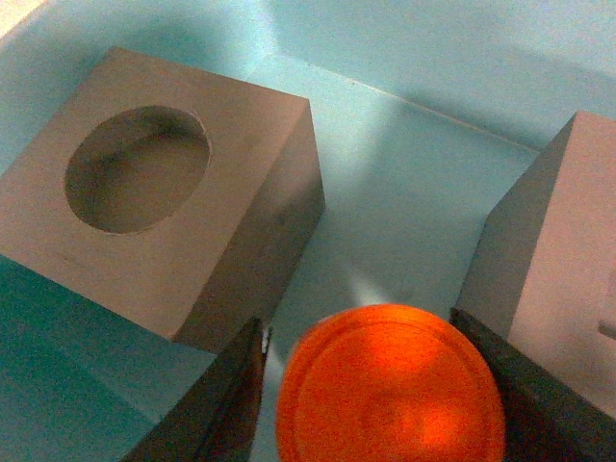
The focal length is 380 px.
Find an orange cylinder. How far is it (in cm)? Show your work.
Pixel: (390, 386)
Opposite edges: (282, 383), (496, 383)
Apparent size = 496 - 282 = 214 px
Actual size ≈ 4.3 cm
Distance from the camera = focal length · actual size / apparent size = 380 · 4.3 / 214 = 7.6 cm
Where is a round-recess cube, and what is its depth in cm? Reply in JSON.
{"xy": [159, 188], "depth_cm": 13.6}
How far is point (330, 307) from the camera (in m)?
0.181
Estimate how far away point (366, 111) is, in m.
0.227
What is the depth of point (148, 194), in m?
0.135
